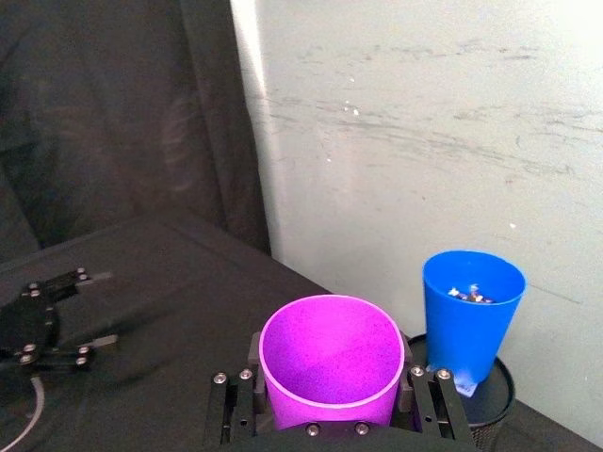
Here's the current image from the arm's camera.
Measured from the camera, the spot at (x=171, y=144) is 31 inches away.
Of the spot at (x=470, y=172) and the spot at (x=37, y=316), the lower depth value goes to the spot at (x=37, y=316).
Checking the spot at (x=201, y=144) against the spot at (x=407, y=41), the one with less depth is the spot at (x=407, y=41).
